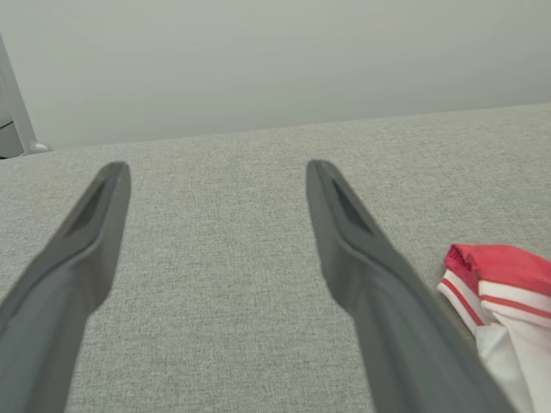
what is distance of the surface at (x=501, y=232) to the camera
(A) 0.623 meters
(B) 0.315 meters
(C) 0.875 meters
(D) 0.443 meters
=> B
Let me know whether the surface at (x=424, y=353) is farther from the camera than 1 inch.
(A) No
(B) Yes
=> B
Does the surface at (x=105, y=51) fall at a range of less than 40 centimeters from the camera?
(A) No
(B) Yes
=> A
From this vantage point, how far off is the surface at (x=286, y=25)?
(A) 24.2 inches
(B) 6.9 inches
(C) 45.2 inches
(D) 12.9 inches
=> A
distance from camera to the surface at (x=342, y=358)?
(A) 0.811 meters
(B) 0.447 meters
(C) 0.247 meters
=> C
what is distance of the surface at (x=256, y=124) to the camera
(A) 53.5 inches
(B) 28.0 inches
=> B
